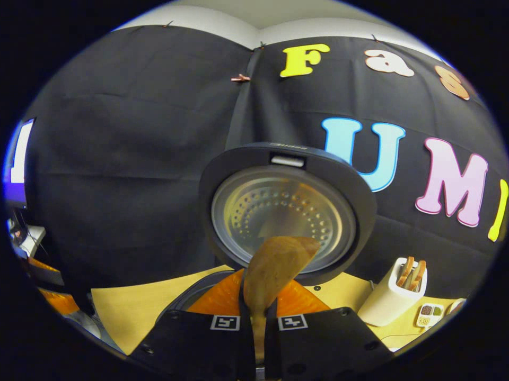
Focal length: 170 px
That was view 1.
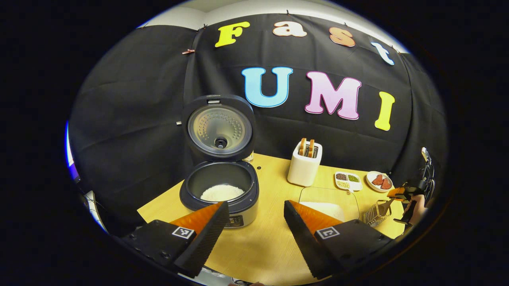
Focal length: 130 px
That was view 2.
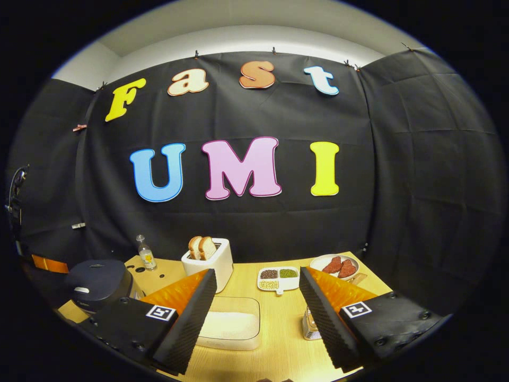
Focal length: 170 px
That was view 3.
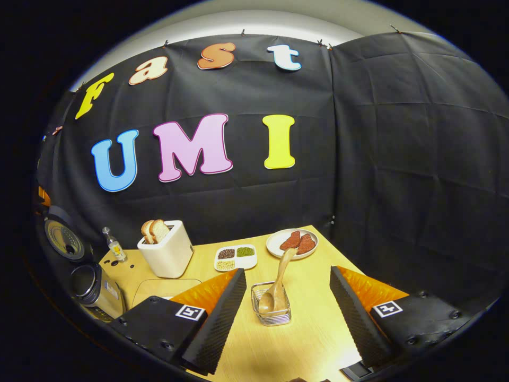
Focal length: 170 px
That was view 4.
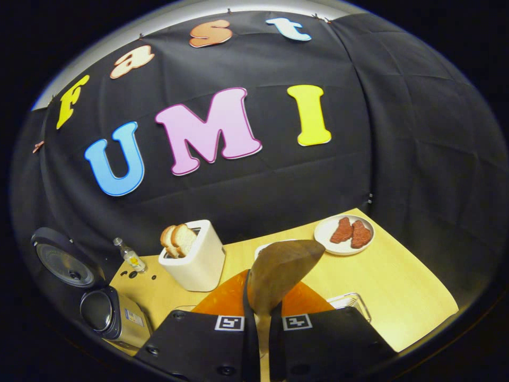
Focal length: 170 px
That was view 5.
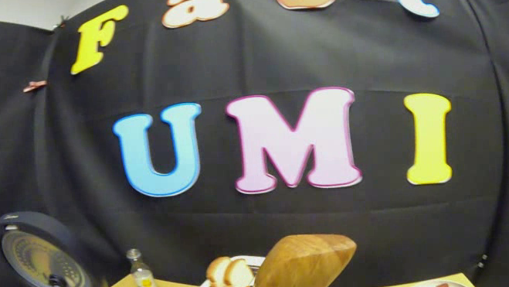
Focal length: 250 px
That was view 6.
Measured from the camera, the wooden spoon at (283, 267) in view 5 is 7.3cm away.
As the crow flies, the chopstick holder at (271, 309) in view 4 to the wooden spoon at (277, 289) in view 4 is 5.9cm.
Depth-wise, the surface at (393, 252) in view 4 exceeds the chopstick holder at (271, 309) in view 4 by 31.1cm.
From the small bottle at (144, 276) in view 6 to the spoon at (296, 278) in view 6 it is 68.5cm.
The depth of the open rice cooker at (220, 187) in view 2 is 44.5cm.
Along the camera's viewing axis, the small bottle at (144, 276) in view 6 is 55.2cm out.
